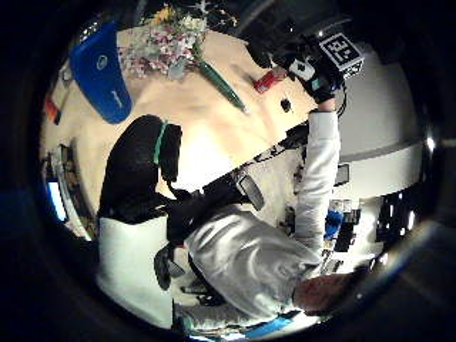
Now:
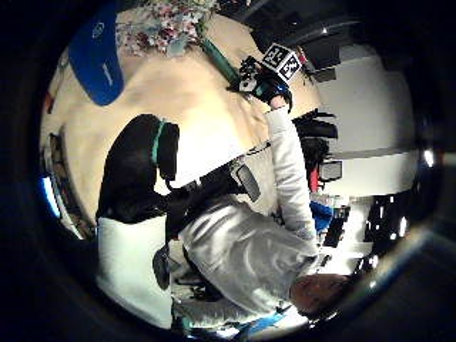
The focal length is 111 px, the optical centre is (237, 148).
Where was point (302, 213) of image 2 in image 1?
moved
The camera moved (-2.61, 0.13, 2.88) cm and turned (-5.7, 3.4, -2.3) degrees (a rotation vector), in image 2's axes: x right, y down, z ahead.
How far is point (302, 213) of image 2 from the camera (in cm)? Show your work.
In image 1: it moved, so can't triangulate
Depth ≈ 28.7 cm
